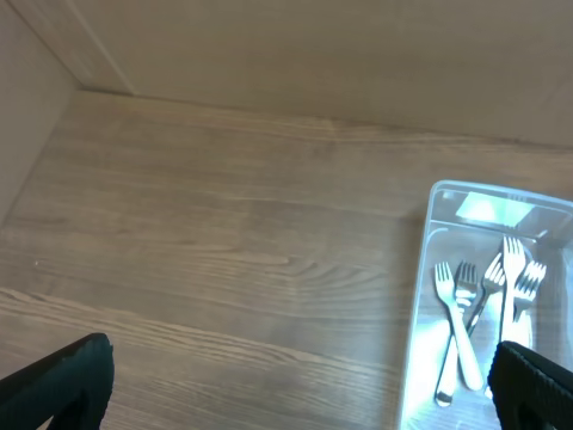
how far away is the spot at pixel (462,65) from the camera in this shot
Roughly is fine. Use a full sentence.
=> The z-distance from the camera to the spot at pixel (462,65) is 49 centimetres.
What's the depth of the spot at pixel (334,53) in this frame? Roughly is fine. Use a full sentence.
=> The scene depth at the spot at pixel (334,53) is 52 centimetres.
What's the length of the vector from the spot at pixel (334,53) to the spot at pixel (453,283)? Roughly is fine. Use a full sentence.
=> A string stretched from the spot at pixel (334,53) to the spot at pixel (453,283) would measure 35 centimetres.
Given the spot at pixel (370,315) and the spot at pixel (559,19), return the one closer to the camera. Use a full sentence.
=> The nearer to the camera, of the spot at pixel (370,315) and the spot at pixel (559,19), is the spot at pixel (559,19).
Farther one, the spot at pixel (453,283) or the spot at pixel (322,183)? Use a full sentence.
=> Of the spot at pixel (453,283) and the spot at pixel (322,183), the one sitting further away is the spot at pixel (322,183).
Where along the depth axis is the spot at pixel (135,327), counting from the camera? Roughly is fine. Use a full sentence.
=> The range from the camera to the spot at pixel (135,327) is 55 centimetres.
